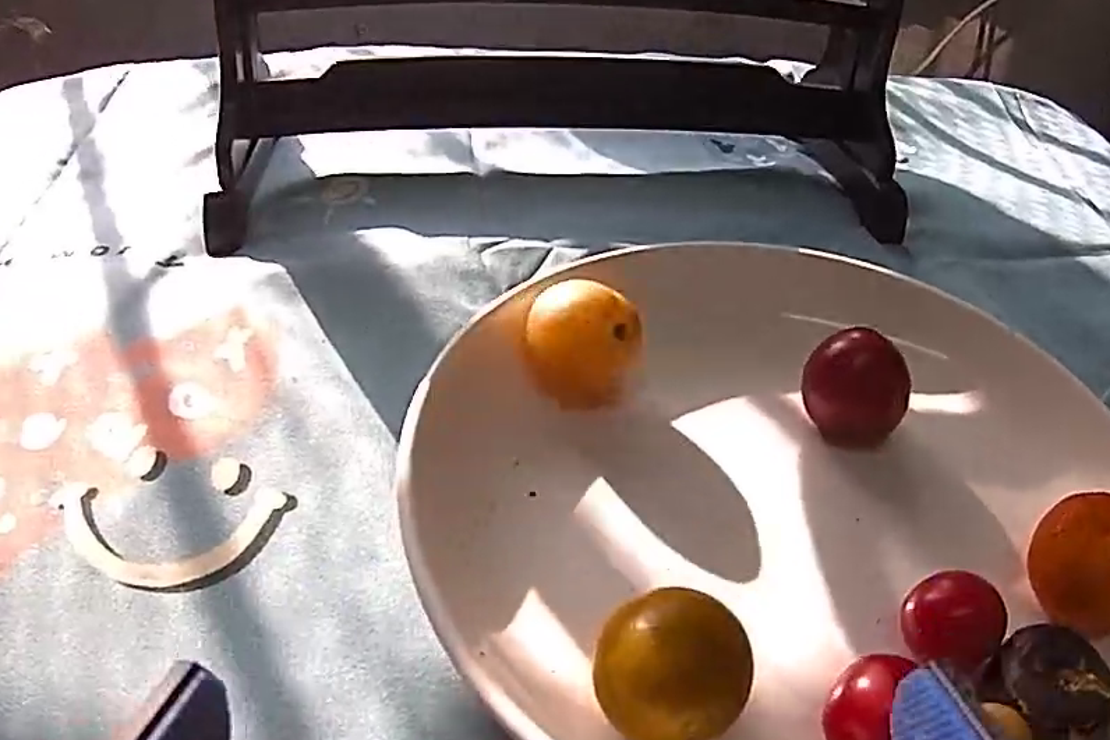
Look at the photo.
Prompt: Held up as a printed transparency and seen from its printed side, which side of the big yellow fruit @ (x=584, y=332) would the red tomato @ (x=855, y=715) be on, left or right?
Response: right

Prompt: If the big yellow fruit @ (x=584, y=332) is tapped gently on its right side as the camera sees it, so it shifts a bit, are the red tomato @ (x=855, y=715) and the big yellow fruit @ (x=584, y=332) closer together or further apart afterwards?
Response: further apart

